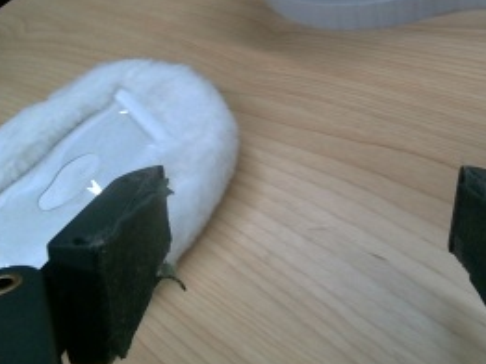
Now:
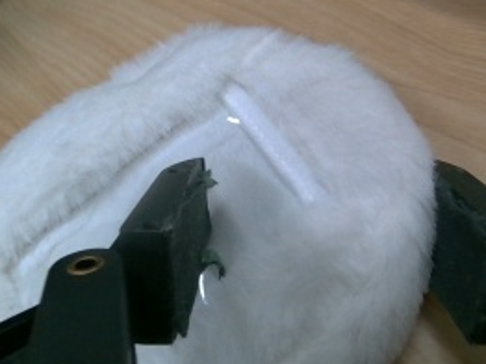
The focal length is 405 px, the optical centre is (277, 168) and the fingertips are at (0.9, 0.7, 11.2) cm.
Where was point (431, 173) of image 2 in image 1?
[226, 120]
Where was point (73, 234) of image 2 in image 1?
[20, 191]
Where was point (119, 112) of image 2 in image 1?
[50, 110]
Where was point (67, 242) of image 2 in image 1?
[16, 196]
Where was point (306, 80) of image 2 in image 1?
[162, 81]
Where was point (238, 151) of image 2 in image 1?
[122, 126]
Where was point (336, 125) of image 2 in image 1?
[177, 102]
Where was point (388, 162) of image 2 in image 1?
[202, 116]
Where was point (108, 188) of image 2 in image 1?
[44, 158]
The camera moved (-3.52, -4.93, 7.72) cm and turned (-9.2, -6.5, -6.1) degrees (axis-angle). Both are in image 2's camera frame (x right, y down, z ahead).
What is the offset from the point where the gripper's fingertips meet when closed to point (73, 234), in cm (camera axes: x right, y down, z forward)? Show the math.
In image 1: (20, 191)
Lens distortion: small
With the camera's turn undone = (20, 191) rotated by (9.2, 6.5, 6.1) degrees = (81, 103)
Parallax in y = 103 - 234 = -131 px
Pixels from centre = 103 - 168 = -65 px
Depth = (focal length * move down - pixels from centre * move ahead) / parallax = (405 * (-4.93) - (-65) * 7.72) / (-131) = (-1996.65 - (-501.8)) / (-131) = -1494.85 / (-131) = 11.4 cm
Right of the camera = (x - centre x) * depth / focal length = (73 - 277) * 11.4 / 405 = -5.7 cm
Down from the camera = (y - centre y) * depth / focal length = (234 - 168) * 11.4 / 405 = 1.9 cm
Offset = (right, down, depth) - fingertips = (-5.7, 1.9, 11.4) - (0.9, 0.7, 11.2) = (-6.6, 1.2, 0.2) cm
If I closed now, would that point be between the fingertips? no
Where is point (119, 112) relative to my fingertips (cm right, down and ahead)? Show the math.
In image 1: (50, 110)
Lens distortion: small
With the camera's turn undone = (50, 110) rotated by (9.2, 6.5, 6.1) degrees = (110, 25)
Parallax in y = 25 - 112 = -87 px
Pixels from centre = 25 - 168 = -143 px
Depth = (focal length * move down - pixels from centre * move ahead) / parallax = (405 * (-4.93) - (-143) * 7.72) / (-87) = (-1996.65 - (-1103.96)) / (-87) = -892.69 / (-87) = 10.3 cm
Right of the camera = (x - centre x) * depth / focal length = (119 - 277) * 10.3 / 405 = -4.0 cm
Down from the camera = (y - centre y) * depth / focal length = (112 - 168) * 10.3 / 405 = -1.4 cm
Offset = (right, down, depth) - fingertips = (-4.0, -1.4, 10.3) - (0.9, 0.7, 11.2) = (-4.9, -2.1, -0.9) cm
If I closed now, would that point be between the fingertips? no
